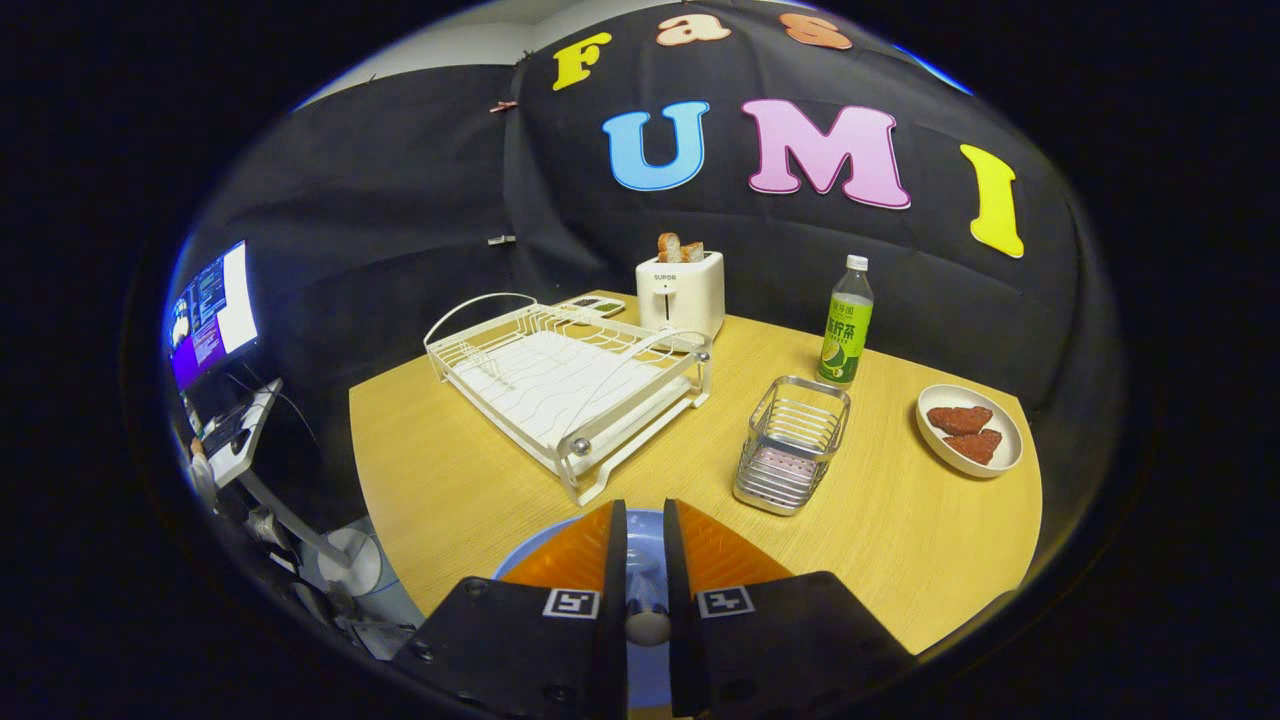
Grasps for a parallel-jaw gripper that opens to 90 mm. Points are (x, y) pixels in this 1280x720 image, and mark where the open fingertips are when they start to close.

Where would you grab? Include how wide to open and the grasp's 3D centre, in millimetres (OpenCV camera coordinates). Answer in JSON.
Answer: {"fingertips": [[741, 441], [839, 457]], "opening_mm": 90, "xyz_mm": [121, 74, 253]}

